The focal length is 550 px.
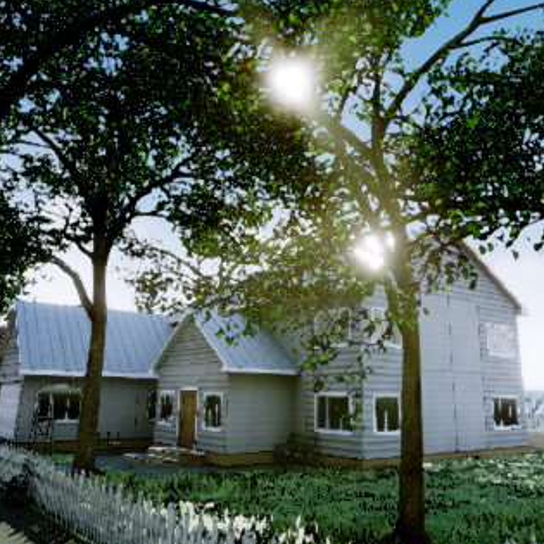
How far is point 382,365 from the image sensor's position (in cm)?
1970

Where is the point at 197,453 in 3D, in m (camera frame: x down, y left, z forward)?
(6.61, 2.65, 20.96)

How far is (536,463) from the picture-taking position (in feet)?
65.9

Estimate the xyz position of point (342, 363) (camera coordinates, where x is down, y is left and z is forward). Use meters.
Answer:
(3.23, -2.60, 19.91)

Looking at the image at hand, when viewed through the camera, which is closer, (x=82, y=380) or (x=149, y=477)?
(x=149, y=477)

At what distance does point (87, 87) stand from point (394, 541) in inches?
396

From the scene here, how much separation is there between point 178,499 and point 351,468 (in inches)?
266

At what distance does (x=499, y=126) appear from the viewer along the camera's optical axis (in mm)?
8550

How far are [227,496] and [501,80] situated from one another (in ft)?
37.9

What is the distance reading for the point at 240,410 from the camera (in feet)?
67.3

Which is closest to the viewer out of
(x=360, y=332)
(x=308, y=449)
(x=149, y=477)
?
(x=149, y=477)

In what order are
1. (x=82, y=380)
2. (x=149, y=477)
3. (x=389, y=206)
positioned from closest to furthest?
(x=389, y=206), (x=149, y=477), (x=82, y=380)

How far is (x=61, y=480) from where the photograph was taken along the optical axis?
12319 millimetres

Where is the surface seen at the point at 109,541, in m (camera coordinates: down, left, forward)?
(4.48, 2.68, 9.72)

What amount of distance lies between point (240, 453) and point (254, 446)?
605mm

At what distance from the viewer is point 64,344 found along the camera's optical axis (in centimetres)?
2602

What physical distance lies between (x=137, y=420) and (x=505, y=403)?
16.6 meters

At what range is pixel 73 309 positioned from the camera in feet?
93.5

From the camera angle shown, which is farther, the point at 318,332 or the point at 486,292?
the point at 486,292

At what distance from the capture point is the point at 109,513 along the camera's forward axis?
9.95 meters

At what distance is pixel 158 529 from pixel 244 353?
1306 cm

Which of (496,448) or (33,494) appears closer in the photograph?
(33,494)

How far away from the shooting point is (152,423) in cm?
2708
